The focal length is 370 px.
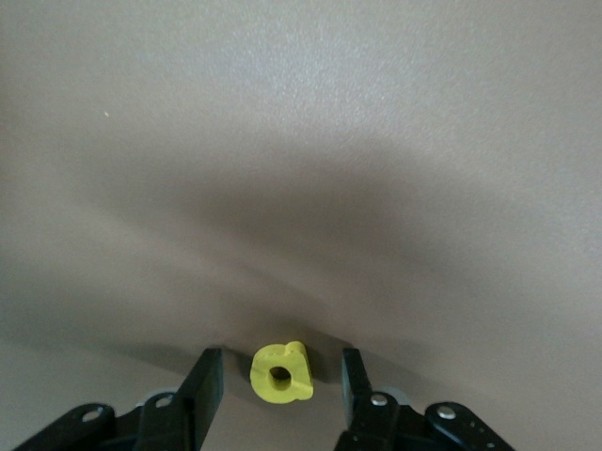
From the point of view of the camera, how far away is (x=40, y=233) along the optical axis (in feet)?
0.469

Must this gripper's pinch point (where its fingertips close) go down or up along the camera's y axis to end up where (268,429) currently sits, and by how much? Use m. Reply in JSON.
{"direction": "down", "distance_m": 0.028}

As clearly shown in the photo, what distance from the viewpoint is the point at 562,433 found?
159mm

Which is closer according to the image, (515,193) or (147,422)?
(147,422)

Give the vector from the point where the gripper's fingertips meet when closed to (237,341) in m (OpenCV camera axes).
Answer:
(-0.017, -0.015, -0.012)

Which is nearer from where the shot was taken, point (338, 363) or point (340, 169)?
point (340, 169)

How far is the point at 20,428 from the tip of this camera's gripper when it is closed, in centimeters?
12.5

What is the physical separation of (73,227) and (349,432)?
12.5 cm

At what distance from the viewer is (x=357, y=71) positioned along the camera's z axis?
12.4 centimetres

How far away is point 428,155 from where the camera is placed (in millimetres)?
130

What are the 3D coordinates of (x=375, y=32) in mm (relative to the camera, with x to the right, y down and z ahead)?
(24, -66, 121)

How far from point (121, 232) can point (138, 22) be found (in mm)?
76

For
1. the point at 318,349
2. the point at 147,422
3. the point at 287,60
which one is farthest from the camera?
the point at 318,349

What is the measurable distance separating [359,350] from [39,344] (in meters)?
0.138

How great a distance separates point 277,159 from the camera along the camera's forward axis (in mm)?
132

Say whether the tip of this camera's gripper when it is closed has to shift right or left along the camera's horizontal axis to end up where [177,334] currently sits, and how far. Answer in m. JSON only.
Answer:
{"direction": "left", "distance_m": 0.043}

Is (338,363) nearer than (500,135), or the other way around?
(500,135)

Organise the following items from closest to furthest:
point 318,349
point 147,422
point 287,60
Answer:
point 147,422
point 287,60
point 318,349

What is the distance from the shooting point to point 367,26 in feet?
0.395

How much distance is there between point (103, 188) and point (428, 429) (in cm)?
13.8

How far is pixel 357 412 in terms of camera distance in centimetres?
10.9

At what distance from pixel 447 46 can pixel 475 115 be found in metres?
0.025

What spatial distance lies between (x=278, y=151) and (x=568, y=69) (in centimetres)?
10.2

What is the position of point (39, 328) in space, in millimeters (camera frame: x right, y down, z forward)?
(-113, 42, 154)

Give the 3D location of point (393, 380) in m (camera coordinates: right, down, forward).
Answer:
(0.038, 0.064, 0.155)

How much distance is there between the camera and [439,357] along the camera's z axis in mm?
151

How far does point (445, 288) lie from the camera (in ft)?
0.470
